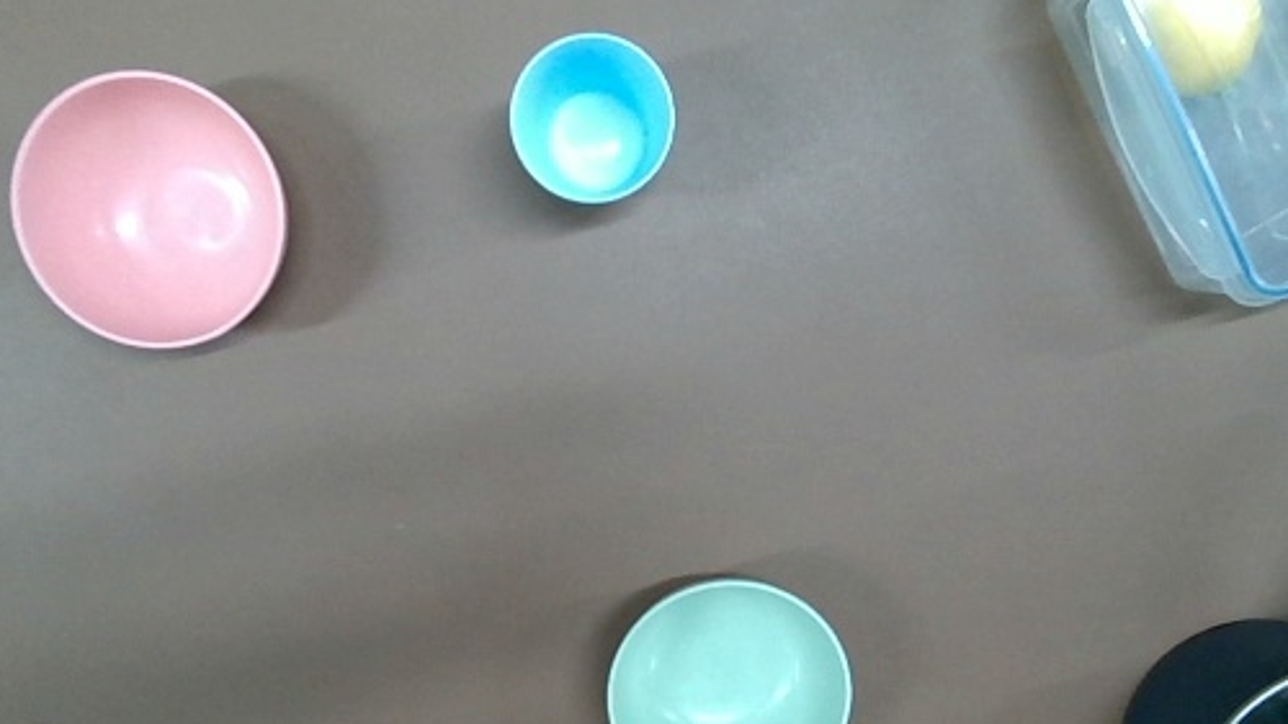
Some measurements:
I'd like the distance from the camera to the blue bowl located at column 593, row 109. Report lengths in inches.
20.8
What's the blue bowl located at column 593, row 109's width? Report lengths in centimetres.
8.3
